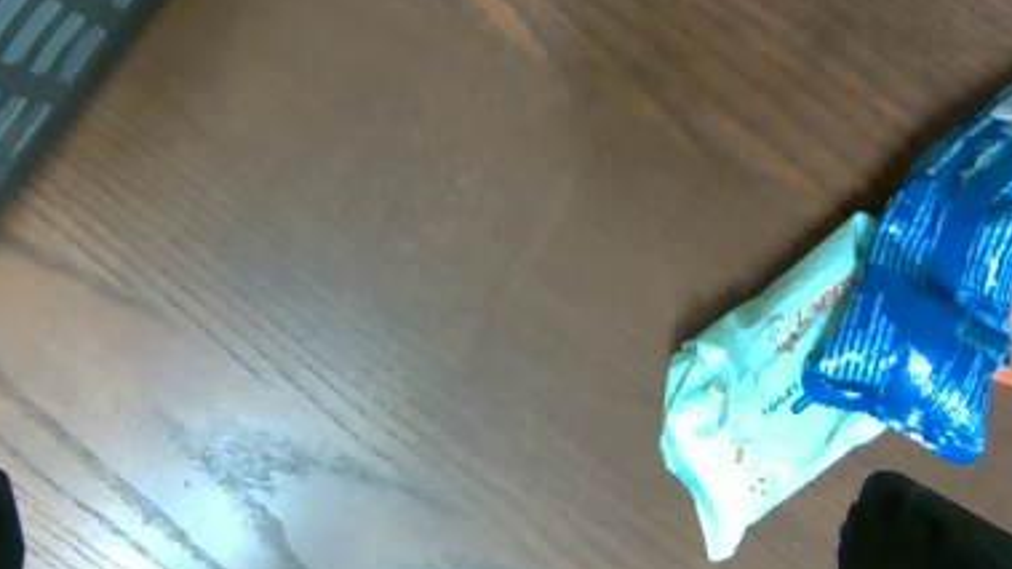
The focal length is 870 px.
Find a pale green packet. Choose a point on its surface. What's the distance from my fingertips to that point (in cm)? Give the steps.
Where the fingertips would meet: at (416, 520), depth ≈ 9.5 cm
Pale green packet: at (754, 439), depth ≈ 32.6 cm
Ahead = object depth − fingertip depth = 32.6 − 9.5 = 23.1 cm
Right of the fingertips ≈ 12.5 cm
Down from the fingertips ≈ 5.2 cm
Straight-line distance = √(ahead² + right² + down²) = √(23.1² + 12.5² + 5.2²) = 26.8 cm
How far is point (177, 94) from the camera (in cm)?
38.1
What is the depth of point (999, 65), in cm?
36.3
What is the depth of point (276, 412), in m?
0.371
